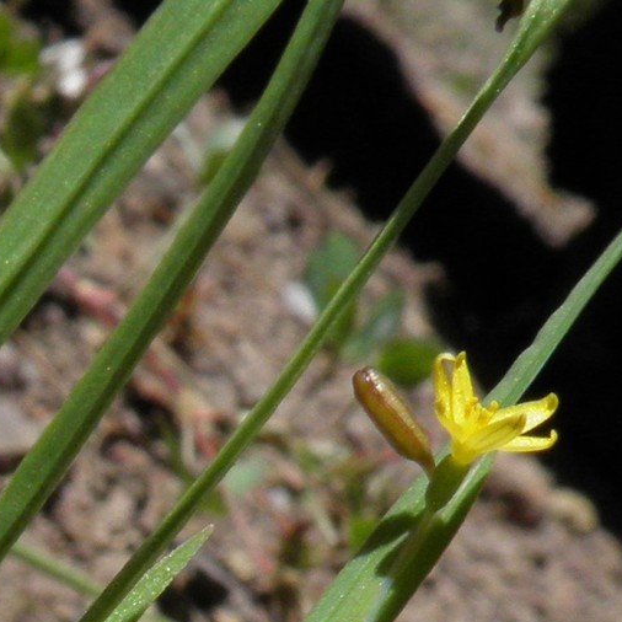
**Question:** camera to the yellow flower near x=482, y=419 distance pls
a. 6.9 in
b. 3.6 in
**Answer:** a.

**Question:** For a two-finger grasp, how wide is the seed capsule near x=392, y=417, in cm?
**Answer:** 0.3 cm

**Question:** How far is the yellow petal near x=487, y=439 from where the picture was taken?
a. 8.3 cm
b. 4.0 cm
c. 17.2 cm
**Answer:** c.

